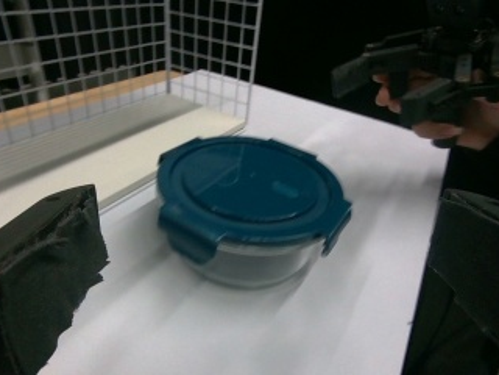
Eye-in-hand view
The estimated depth of the container from the camera is 23.8 cm.
The container has a width of 13.9 cm.
